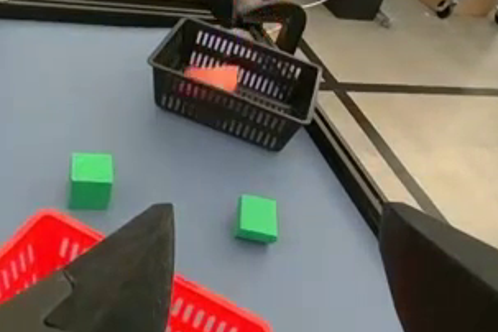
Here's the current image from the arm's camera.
So how long's the green block at x=89, y=163? In centimeters, please. Number only. Answer: 4.1
If I'm looking through this camera, how far away is the green block at x=89, y=163? In centimeters, please. Number only. Answer: 38.8
gripper aperture needed for the green block at x=89, y=163? In centimeters, please. Number only. Answer: 2.9
